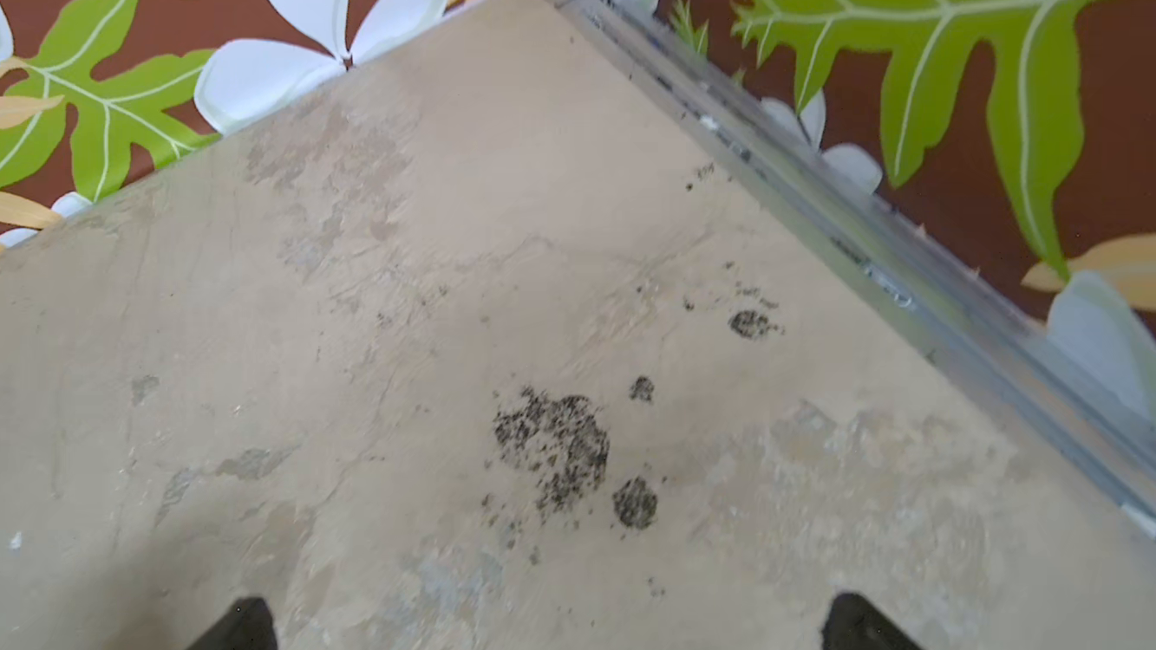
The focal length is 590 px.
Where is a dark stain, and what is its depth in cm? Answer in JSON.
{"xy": [550, 436], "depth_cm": 26.7}
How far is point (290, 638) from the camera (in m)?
0.243
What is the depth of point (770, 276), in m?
0.287
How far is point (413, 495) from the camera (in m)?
0.265
